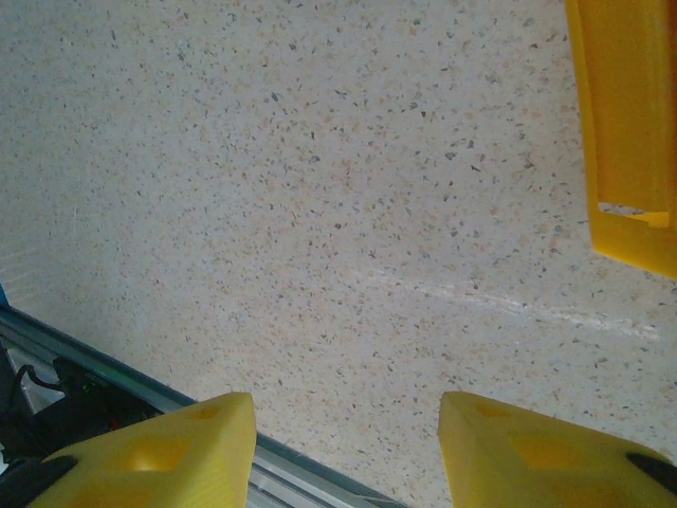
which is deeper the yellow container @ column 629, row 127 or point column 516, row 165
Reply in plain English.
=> Looks like point column 516, row 165.
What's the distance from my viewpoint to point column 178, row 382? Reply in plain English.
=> Maybe 383 millimeters.
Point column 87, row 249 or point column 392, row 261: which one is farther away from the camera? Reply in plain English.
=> Point column 87, row 249.
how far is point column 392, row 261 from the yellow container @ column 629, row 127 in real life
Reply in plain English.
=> Around 121 millimeters, point to point.
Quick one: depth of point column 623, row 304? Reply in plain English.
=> 161 millimeters.
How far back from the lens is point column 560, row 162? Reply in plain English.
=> Its depth is about 155 millimeters.
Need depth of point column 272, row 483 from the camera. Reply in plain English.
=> Roughly 356 millimeters.
